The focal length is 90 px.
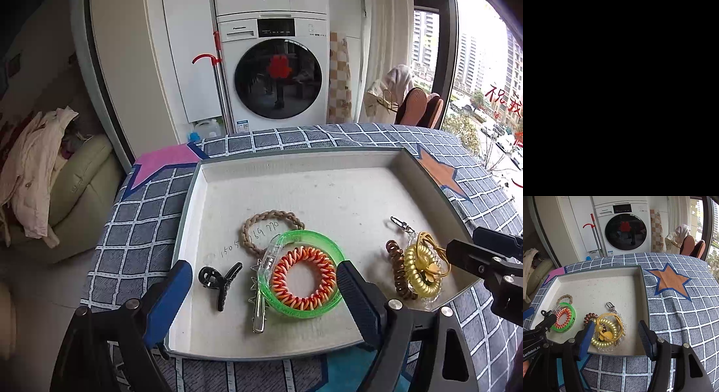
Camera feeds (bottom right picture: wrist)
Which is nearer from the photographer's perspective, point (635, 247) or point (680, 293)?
point (680, 293)

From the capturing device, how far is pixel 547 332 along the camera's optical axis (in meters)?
0.168

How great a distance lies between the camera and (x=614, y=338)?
0.143 metres

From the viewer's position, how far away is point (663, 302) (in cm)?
19.4

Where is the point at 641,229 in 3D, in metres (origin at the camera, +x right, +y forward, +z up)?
(0.253, 0.893, 0.766)

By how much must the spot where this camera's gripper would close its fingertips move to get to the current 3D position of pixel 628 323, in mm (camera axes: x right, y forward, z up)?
(20, 45, -14)

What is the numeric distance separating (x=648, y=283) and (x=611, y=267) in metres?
0.110

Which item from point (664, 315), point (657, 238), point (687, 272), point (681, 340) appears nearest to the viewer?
point (681, 340)

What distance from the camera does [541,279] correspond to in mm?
666

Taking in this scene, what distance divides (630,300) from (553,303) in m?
0.233

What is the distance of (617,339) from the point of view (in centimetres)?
14.5

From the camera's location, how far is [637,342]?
147 millimetres

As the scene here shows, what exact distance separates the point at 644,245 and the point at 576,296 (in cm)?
112.6

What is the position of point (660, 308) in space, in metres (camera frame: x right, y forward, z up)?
(0.086, 0.185, -0.031)

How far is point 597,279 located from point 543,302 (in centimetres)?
19.1

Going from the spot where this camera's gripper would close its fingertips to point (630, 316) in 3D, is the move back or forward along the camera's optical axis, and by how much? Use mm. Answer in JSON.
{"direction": "forward", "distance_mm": 56}

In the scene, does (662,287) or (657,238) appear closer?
(662,287)

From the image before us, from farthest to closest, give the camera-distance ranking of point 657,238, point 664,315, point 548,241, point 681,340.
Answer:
point 657,238
point 548,241
point 664,315
point 681,340

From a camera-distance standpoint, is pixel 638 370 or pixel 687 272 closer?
pixel 638 370

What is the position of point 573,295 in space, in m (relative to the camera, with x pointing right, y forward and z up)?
(-0.137, 0.241, -0.002)

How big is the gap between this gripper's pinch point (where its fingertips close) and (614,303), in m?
0.084

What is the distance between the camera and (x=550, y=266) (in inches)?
32.46

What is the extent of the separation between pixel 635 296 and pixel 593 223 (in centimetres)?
90.0

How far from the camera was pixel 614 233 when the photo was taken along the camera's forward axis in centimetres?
92.7

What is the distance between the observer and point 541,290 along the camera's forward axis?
0.981 ft

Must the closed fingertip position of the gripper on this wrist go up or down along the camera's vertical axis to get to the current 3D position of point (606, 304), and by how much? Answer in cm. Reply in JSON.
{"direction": "up", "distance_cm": 2.1}

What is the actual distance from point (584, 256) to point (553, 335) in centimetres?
112.0
